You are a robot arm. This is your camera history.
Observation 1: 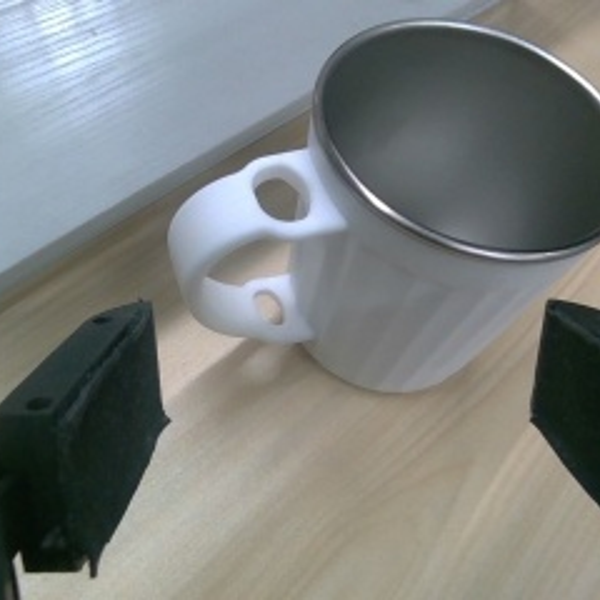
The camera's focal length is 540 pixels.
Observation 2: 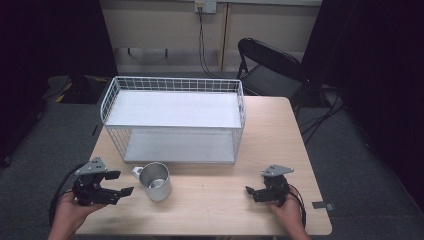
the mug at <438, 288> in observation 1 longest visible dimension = 0.121m.
